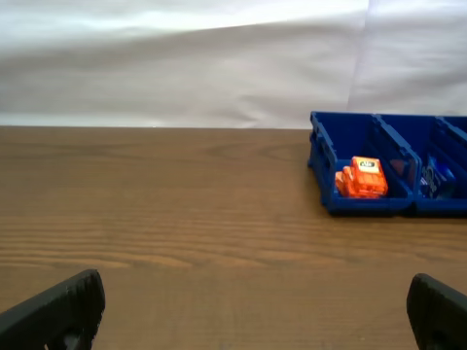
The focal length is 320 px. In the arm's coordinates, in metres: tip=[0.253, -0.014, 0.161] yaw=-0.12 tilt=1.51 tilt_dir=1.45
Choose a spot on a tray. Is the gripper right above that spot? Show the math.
Tray: pixel (456, 205)
Going straight down, the gripper lands: below the image
Gap right in the image ≈ 0.240 m
Gap up in the image ≈ 0.258 m
Image right, in the arm's axes = (cos(yaw), sin(yaw)) = (cos(-0.12), sin(-0.12)) = (0.993, -0.120)
Image up, in the arm's axes = (-sin(yaw), cos(yaw)) = (0.120, 0.993)
Move = gap right × image right + gap up × image up = 0.240 × (0.993, -0.120) + 0.258 × (0.120, 0.993) = (0.269, 0.227) m
Goal = tip + move = (0.253, -0.014) + (0.269, 0.227) = (0.522, 0.213) m
Distance to move = √(0.269² + 0.227²) = 0.352 m
Lined up (within 0.02 m)? 0.352 ≥ 0.02, so no
